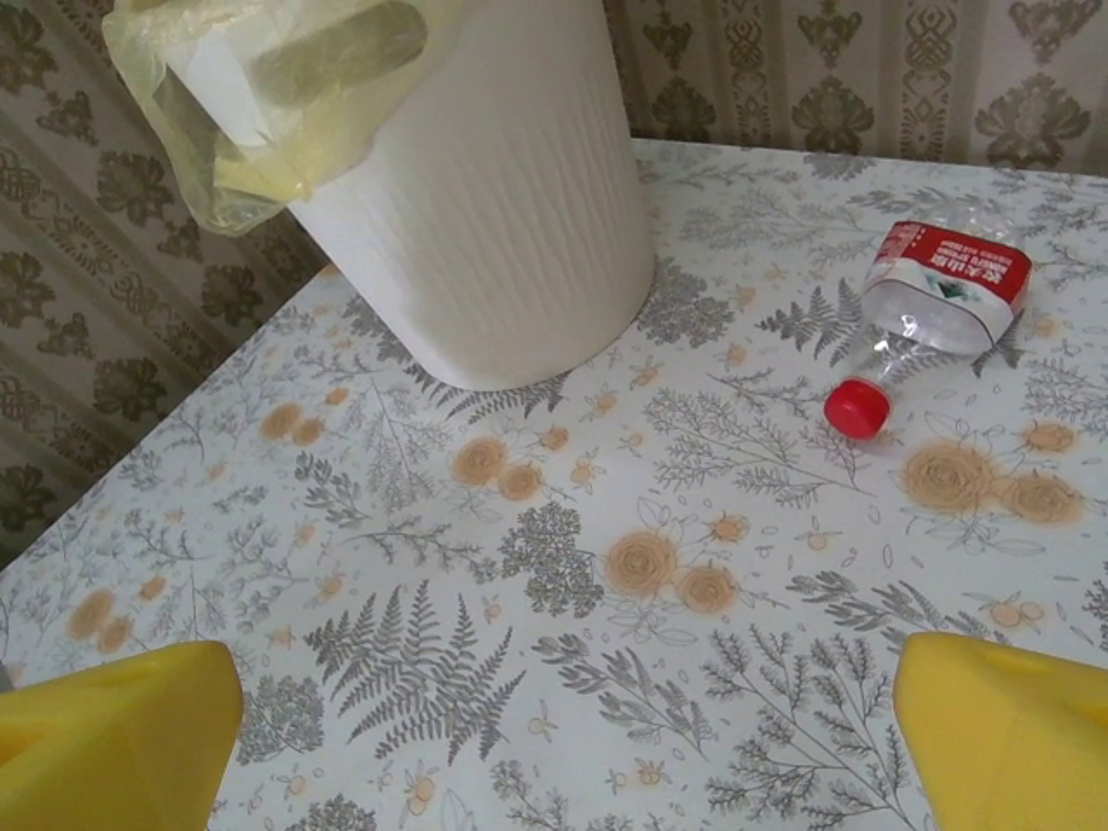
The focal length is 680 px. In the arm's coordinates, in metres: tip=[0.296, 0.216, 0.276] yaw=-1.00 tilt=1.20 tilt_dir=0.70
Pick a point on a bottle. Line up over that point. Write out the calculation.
Bottle: at (947, 277)
Going straight down, the gripper lands: below the image
Error right in the image: about 0.172 m
Error up in the image: about 0.284 m
Image right, in the arm's axes = (cos(yaw), sin(yaw)) = (cos(-1.00), sin(-1.00)) = (0.540, -0.841)
Image up, in the arm's axes = (-sin(yaw), cos(yaw)) = (0.841, 0.540)
Move = error right * image right + error up * image up = 0.172 * (0.540, -0.841) + 0.284 * (0.841, 0.540) = (0.332, 0.009) m
Target = tip + move = (0.296, 0.216) + (0.332, 0.009) = (0.628, 0.225) m
Length of the move = sqrt(0.332^2 + 0.009^2) = 0.332 m
Already lined up (within 0.02 m)? 0.332 >= 0.02, so no
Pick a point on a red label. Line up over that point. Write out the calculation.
Red label: at (979, 260)
Going straight down, the gripper lands: below the image
Error right in the image: about 0.194 m
Error up in the image: about 0.295 m
Image right, in the arm's axes = (cos(yaw), sin(yaw)) = (cos(-1.00), sin(-1.00)) = (0.540, -0.841)
Image up, in the arm's axes = (-sin(yaw), cos(yaw)) = (0.841, 0.540)
Move = error right * image right + error up * image up = 0.194 * (0.540, -0.841) + 0.295 * (0.841, 0.540) = (0.353, -0.004) m
Target = tip + move = (0.296, 0.216) + (0.353, -0.004) = (0.649, 0.212) m
Length of the move = sqrt(0.353^2 + (-0.004)^2) = 0.353 m
Already lined up (within 0.02 m)? 0.353 >= 0.02, so no
